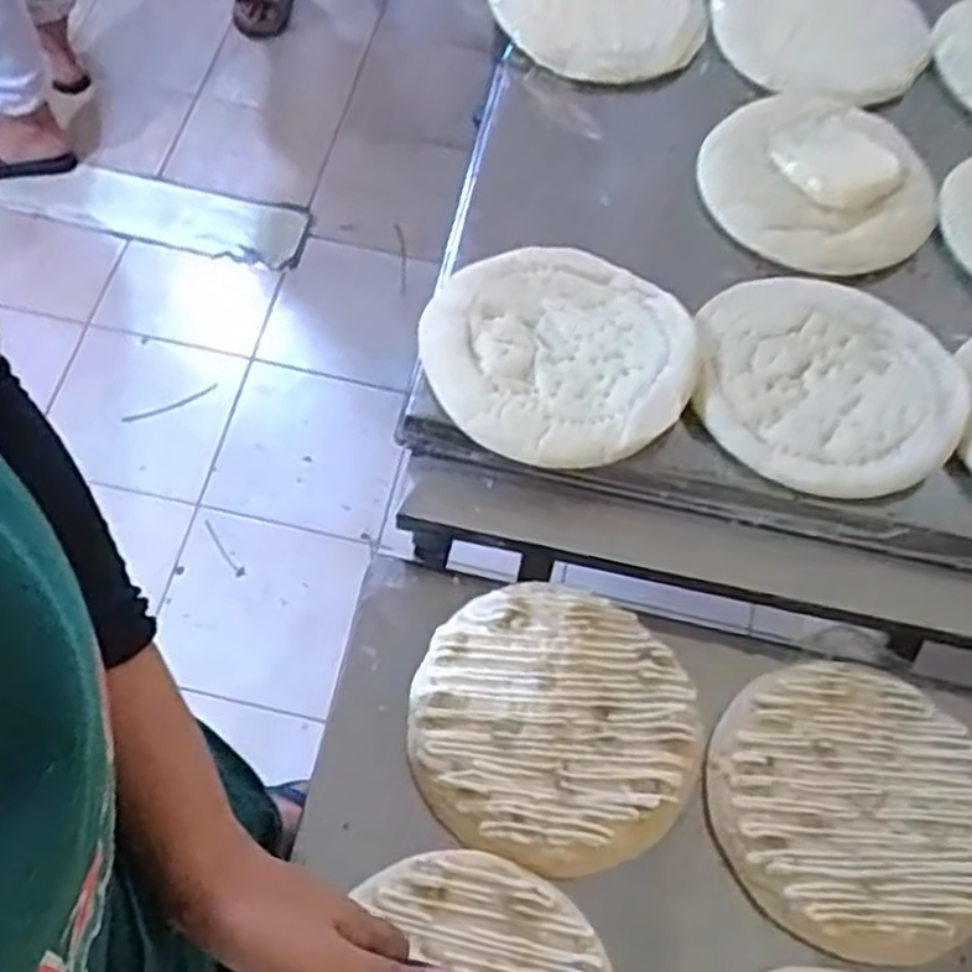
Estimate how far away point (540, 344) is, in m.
0.684
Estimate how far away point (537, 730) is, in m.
0.647
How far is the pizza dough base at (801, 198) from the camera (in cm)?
82.6
